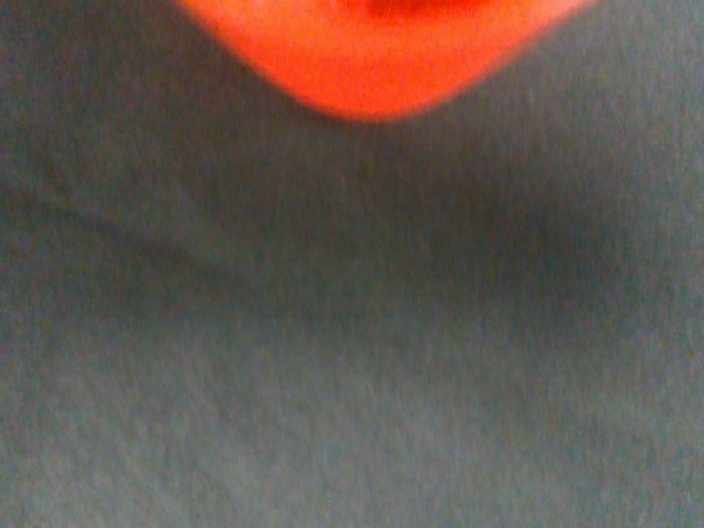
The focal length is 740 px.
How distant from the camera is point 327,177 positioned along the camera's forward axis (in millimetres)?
154

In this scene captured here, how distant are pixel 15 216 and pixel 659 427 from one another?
5.51 inches

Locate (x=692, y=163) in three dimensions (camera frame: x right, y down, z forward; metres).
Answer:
(0.070, -0.021, 0.154)

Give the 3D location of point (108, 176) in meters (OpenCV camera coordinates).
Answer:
(-0.051, -0.018, 0.154)

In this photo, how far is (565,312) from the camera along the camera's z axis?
6.04 inches

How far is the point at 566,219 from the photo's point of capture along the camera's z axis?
0.504 feet

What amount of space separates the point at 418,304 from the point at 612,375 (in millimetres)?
42

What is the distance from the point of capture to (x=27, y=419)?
0.15 metres

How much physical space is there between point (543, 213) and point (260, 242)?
59mm

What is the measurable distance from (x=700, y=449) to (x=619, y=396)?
0.064 feet

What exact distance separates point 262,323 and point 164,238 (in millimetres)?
27

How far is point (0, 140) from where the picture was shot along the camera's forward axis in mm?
154

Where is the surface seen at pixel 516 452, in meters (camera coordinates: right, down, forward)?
(0.034, 0.039, 0.153)

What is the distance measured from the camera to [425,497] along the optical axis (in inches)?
6.06

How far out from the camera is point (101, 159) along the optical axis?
0.15 meters

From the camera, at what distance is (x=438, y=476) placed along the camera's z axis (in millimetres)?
154

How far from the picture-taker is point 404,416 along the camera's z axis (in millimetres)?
154

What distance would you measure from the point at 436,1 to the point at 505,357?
0.245ft
